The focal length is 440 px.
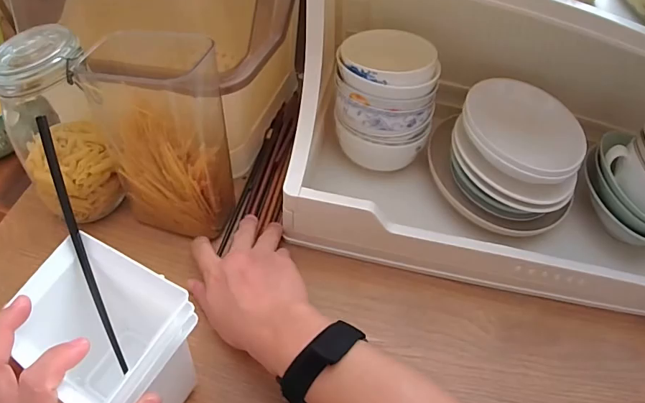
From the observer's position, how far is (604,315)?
403mm

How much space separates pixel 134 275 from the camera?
25.7 centimetres

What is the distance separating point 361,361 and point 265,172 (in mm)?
290

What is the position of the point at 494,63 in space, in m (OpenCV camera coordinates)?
(0.234, -0.174, 0.534)

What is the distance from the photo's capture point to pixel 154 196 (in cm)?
41.8

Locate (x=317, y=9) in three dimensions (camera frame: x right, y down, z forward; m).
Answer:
(0.001, -0.172, 0.376)

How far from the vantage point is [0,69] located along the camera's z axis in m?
0.315

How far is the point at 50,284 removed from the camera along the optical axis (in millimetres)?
246

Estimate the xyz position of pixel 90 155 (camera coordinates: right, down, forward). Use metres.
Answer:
(-0.240, -0.049, 0.416)

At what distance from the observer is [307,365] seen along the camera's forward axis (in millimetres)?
279

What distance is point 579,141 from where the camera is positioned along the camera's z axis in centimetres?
42.4

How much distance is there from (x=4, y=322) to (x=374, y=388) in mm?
224

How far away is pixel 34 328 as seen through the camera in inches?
9.19

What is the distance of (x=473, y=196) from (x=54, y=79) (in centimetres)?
43.2

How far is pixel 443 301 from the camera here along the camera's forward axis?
418 mm
